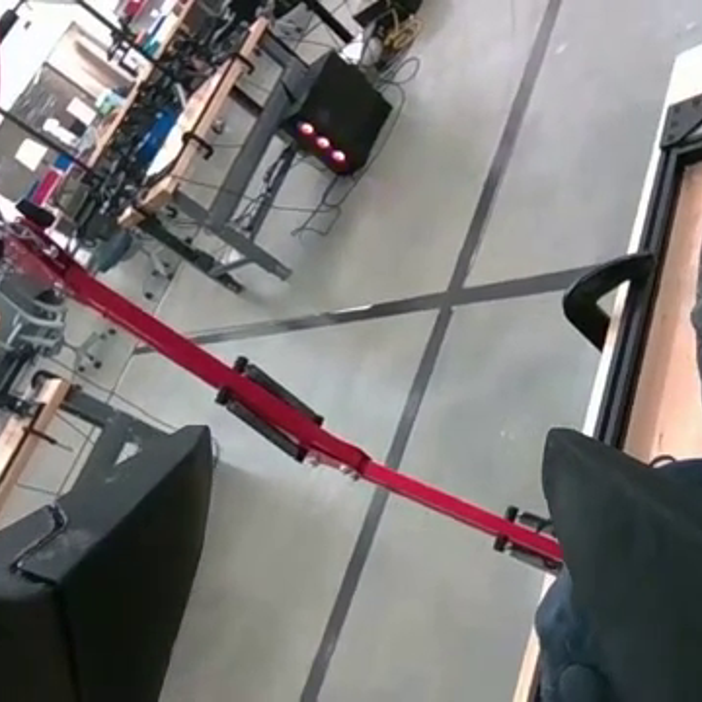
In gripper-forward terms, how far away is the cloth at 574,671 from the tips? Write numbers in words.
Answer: six centimetres
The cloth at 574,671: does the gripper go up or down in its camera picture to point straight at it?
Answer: down
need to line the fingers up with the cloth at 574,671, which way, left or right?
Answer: right
